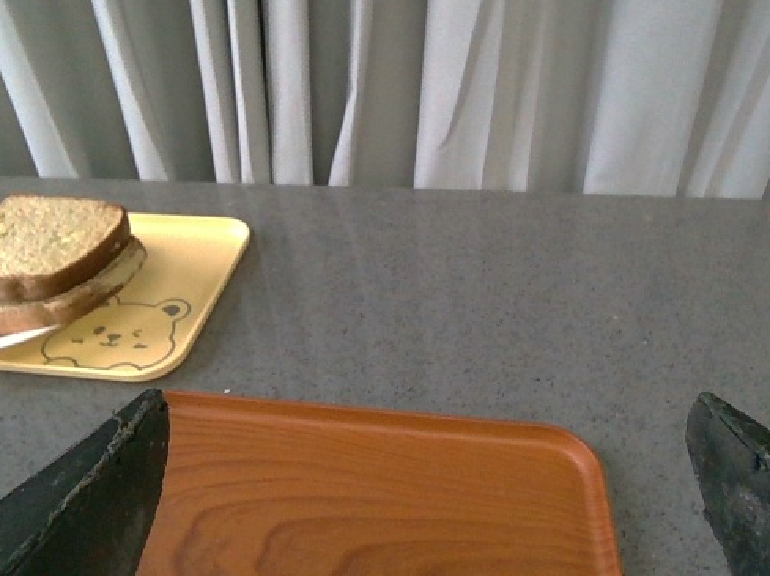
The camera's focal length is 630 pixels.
Vertical end effector aim correction toward the wooden tray @ <310, 521> (wrist cam):
down
the wooden tray @ <310, 521> L-R distance from jaws (millimetres; positive means right):
-46
the wooden tray @ <310, 521> offset from fingertips along pointing direction (millimetres):
159
